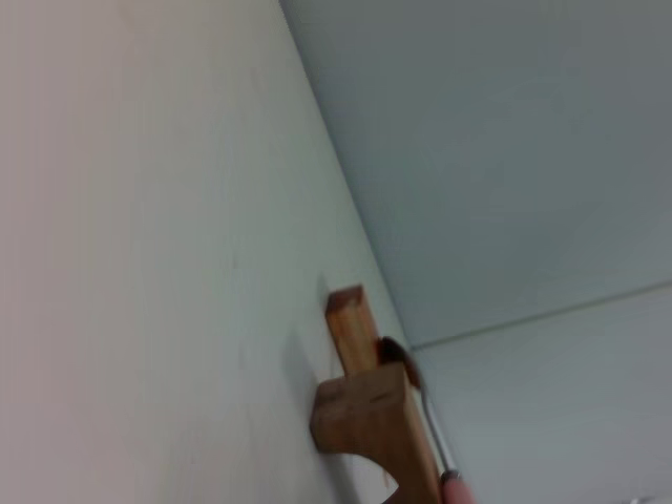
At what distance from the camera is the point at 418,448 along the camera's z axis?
0.590 feet

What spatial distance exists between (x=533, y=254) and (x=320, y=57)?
0.268 metres

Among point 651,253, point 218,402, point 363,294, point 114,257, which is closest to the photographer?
point 114,257

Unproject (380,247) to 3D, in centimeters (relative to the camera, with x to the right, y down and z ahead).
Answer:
(4.7, -0.7, 58.2)

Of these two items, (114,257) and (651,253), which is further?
(651,253)

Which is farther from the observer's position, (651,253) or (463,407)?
(463,407)

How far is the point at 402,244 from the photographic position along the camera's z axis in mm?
582

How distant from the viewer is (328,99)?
500 millimetres

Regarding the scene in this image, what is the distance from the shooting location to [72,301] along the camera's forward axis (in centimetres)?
9.2

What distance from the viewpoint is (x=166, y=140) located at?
14.6cm

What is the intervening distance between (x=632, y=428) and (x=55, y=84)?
78.6 centimetres

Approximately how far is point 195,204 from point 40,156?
2.30 inches

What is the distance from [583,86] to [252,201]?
0.386m

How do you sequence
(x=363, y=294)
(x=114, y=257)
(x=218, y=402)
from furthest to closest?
(x=363, y=294) > (x=218, y=402) > (x=114, y=257)

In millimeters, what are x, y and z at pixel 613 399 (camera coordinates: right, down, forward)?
(314, 160, 713)

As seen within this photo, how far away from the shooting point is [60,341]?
8.6cm

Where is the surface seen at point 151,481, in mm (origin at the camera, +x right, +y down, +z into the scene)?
(-27, 34, 98)

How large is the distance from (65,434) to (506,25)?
0.464 m

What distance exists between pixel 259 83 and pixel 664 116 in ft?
1.244

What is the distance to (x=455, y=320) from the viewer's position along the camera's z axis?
63.8 cm

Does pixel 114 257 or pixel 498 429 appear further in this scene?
pixel 498 429

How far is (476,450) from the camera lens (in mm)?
763

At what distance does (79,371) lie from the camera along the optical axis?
0.088 metres
